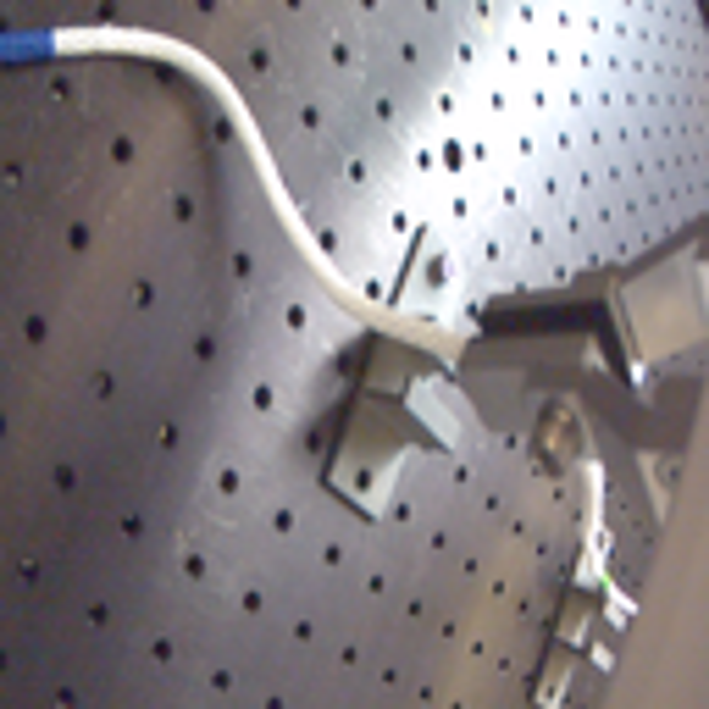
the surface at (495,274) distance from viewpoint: 27 cm
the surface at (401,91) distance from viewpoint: 23 cm
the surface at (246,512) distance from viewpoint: 20 cm
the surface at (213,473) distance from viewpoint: 19 cm
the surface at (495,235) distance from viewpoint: 27 cm
